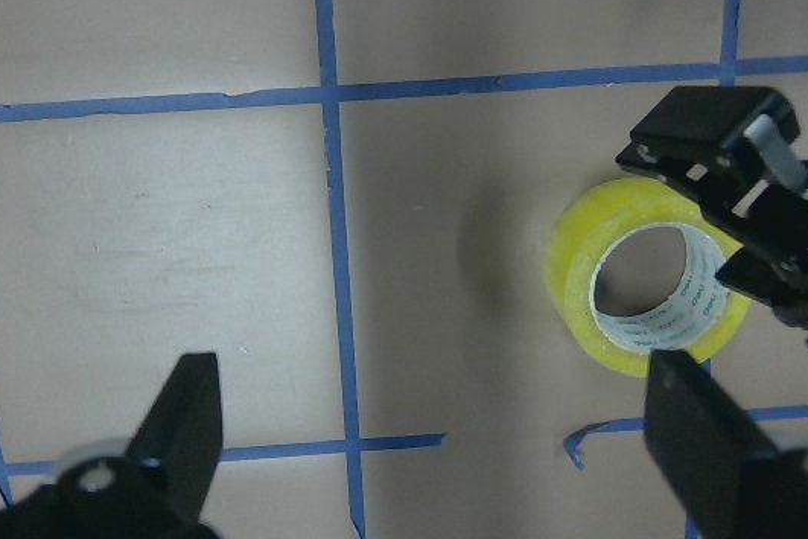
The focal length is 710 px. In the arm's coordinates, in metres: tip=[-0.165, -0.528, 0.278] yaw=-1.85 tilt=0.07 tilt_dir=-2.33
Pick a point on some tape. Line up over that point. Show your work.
Tape: pixel (700, 315)
Going straight down, the gripper lands at: (382, 151)
Error right in the picture ≈ 0.193 m
Error up in the picture ≈ -0.103 m
Picture right, in the arm's axes = (cos(yaw), sin(yaw)) = (cos(-1.85), sin(-1.85)) = (-0.276, -0.961)
Picture up, in the arm's axes = (-sin(yaw), cos(yaw)) = (0.961, -0.276)
Move = error right × picture right + error up × picture up = 0.193 × (-0.276, -0.961) + (-0.103) × (0.961, -0.276) = (-0.152, -0.157) m
New position = tip + move = (-0.165, -0.528) + (-0.152, -0.157) = (-0.317, -0.685) m
Length of the move = √((-0.152)² + (-0.157)²) = 0.219 m
Lined up before the move (within 0.02 m)? 0.219 ≥ 0.02, so no
